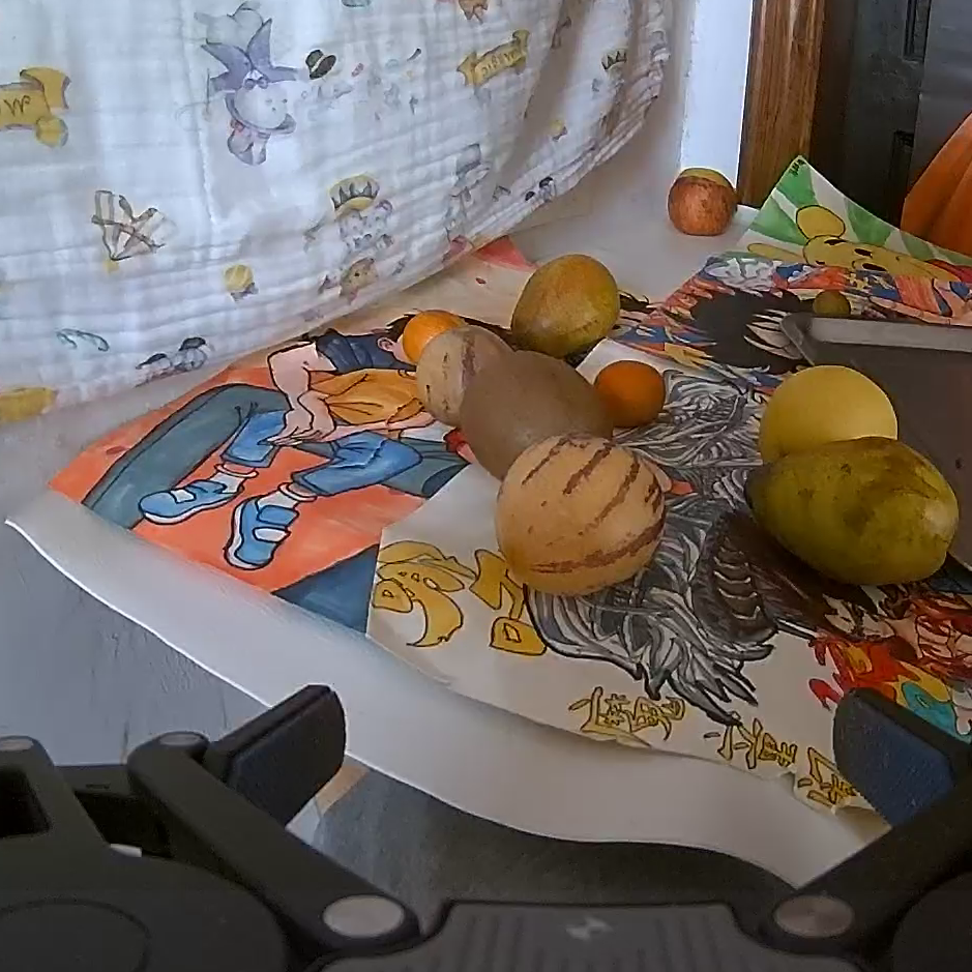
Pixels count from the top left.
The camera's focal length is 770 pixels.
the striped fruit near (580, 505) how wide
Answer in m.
0.051 m.

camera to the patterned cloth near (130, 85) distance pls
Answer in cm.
22.6 cm.

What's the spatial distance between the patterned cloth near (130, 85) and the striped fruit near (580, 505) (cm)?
23.9 cm.

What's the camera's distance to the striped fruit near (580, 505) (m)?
0.224 m.

